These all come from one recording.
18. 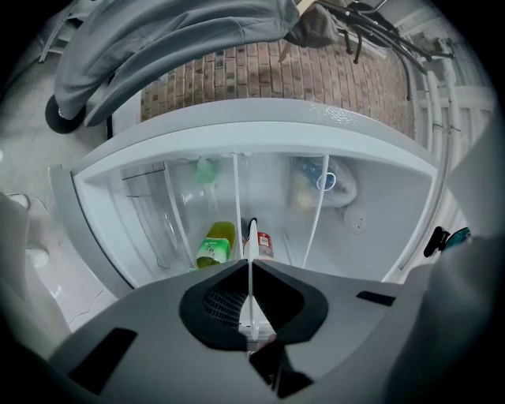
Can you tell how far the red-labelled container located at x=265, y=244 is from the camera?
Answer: The distance from the camera to the red-labelled container located at x=265, y=244 is 40.5 cm.
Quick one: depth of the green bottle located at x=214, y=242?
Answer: The distance from the camera to the green bottle located at x=214, y=242 is 42.3 cm.
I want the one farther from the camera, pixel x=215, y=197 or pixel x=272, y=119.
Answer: Looking at pixel x=215, y=197 and pixel x=272, y=119, the one further back is pixel x=215, y=197.
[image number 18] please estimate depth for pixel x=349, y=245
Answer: The estimated depth of pixel x=349, y=245 from the camera is 36.3 cm.
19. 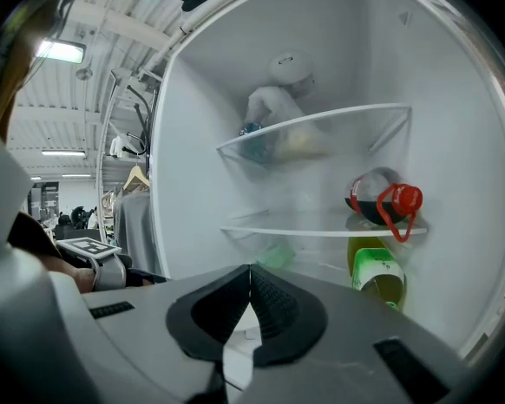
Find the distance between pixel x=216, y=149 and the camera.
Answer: In this image, the depth of pixel x=216, y=149 is roughly 31.2 cm.
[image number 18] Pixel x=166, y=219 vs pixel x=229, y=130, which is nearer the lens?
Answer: Measured from the camera, the closer of pixel x=166, y=219 and pixel x=229, y=130 is pixel x=229, y=130.
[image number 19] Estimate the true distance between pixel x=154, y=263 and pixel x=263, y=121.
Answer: The straight-line distance between pixel x=154, y=263 and pixel x=263, y=121 is 67.9 cm.
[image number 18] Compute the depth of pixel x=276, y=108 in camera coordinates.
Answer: The z-distance from the camera to pixel x=276, y=108 is 7.9 cm.
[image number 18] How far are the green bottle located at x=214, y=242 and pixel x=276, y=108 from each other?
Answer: Going straight from the green bottle located at x=214, y=242 to pixel x=276, y=108 covers 43.9 cm.
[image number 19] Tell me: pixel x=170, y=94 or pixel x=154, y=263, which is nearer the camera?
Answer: Out of pixel x=170, y=94 and pixel x=154, y=263, closest to the camera is pixel x=170, y=94.
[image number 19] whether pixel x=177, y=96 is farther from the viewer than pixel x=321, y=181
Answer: No
